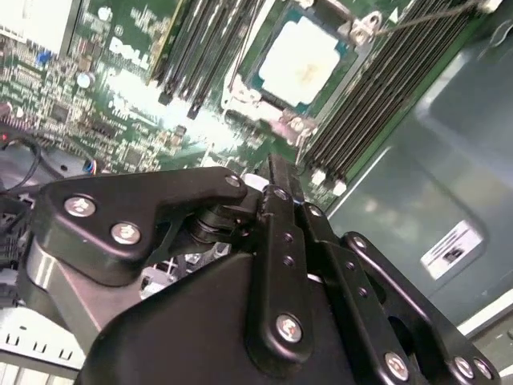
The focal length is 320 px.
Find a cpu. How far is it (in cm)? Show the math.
Position in the image: (304, 63)
Edge pixels: (272, 45), (327, 79)
Apparent span = sqrt((327 - 272)^2 + (79 - 45)^2) = 65 px
Real span ≈ 4.4 cm
Distance = focal length * real span / apparent span = 320 * 4.4 / 65 = 21.7 cm
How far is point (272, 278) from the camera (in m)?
0.07
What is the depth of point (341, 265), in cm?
9.2
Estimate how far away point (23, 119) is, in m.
0.23
